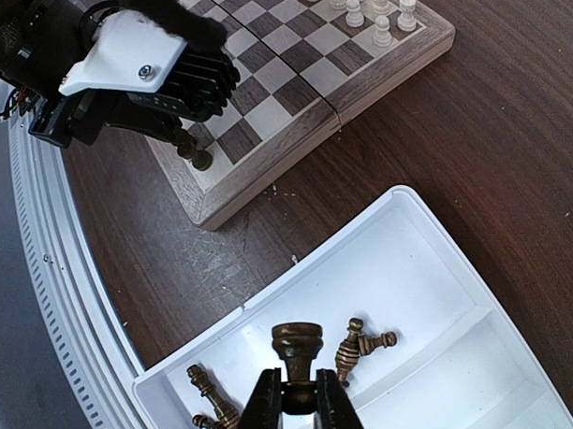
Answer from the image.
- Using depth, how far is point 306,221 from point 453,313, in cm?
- ~13.3 centimeters.
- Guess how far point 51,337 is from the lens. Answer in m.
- ~0.298 meters.
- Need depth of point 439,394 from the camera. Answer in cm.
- ~19.1 centimeters.
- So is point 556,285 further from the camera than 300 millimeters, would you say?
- No.
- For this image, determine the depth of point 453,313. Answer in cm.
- ~20.1 centimeters.
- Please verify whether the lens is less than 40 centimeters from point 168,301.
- Yes.
